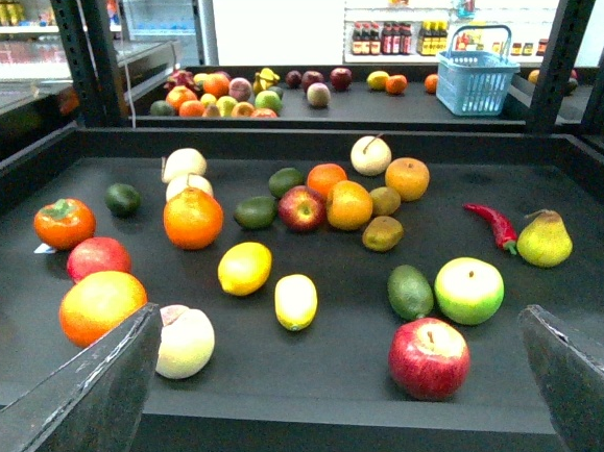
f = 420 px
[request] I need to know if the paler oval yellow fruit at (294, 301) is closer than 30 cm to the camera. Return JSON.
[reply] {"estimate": false}
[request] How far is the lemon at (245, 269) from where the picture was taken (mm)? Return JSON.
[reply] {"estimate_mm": 579}
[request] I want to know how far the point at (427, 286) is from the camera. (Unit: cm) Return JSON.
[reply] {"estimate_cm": 55.8}
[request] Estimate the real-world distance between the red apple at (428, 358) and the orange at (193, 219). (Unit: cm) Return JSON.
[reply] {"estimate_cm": 42.1}
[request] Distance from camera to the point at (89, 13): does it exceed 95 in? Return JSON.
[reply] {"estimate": false}
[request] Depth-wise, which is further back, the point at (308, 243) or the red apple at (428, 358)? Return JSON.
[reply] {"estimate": "point at (308, 243)"}
